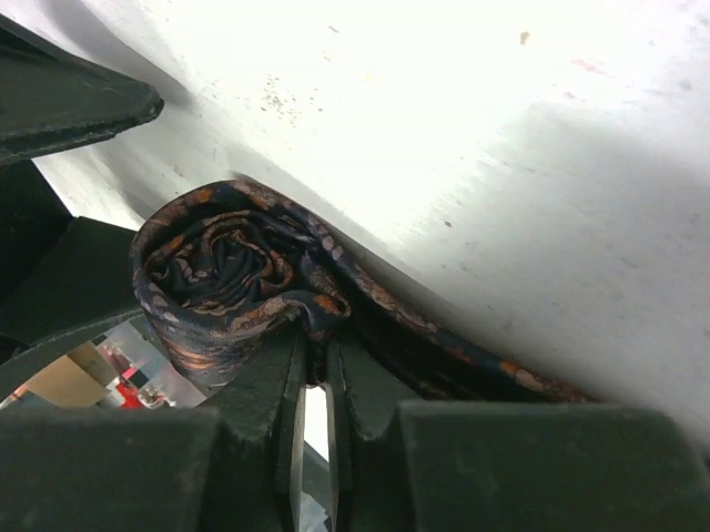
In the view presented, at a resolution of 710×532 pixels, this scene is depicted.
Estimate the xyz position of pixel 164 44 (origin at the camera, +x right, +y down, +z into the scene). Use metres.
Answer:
(-0.049, -0.057, 0.120)

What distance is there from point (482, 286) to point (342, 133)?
0.042 meters

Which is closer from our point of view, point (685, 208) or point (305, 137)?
point (685, 208)

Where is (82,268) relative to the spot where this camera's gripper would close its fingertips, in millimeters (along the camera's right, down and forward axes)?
(-100, -17, 42)

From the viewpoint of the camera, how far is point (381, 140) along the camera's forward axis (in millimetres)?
92

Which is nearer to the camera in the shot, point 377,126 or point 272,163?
point 377,126

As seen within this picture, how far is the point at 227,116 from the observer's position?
0.400 ft

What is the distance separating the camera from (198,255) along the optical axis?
0.418 feet

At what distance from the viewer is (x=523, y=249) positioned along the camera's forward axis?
0.087 metres

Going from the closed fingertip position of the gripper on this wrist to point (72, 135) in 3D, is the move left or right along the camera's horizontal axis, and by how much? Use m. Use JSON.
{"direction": "left", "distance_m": 0.060}

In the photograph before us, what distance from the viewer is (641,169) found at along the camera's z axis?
65 millimetres

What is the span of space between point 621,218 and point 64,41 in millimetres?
177

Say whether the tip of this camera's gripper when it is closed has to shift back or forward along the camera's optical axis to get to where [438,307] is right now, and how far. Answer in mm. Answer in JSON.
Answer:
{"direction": "back", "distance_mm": 34}

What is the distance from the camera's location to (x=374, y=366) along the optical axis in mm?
101

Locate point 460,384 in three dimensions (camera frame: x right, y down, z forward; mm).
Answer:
(24, 27, 111)

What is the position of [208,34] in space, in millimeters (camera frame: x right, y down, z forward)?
(-33, -52, 105)

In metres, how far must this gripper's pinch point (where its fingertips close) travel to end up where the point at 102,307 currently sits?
0.091

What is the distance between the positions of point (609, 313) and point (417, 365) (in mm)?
44

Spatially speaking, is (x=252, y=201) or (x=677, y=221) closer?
(x=677, y=221)

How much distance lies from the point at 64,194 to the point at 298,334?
0.947 feet

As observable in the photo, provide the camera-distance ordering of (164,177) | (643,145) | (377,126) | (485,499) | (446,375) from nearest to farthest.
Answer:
(485,499) → (643,145) → (377,126) → (446,375) → (164,177)

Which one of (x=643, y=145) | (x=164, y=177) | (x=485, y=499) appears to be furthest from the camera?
(x=164, y=177)

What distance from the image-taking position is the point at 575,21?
5.9 cm

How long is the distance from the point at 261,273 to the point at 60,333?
0.339 feet

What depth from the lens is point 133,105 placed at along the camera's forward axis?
0.398ft

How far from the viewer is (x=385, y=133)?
90mm

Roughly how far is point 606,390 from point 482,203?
0.149 ft
